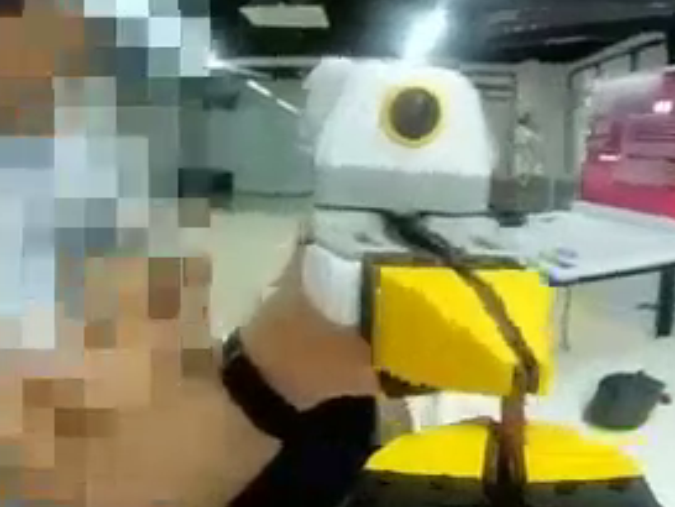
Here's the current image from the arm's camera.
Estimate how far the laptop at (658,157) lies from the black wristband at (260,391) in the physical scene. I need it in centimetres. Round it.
64 cm
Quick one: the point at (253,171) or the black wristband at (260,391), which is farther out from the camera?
the point at (253,171)
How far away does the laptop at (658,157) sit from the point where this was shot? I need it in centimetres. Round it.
63 cm
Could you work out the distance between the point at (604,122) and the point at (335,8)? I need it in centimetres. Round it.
399 cm
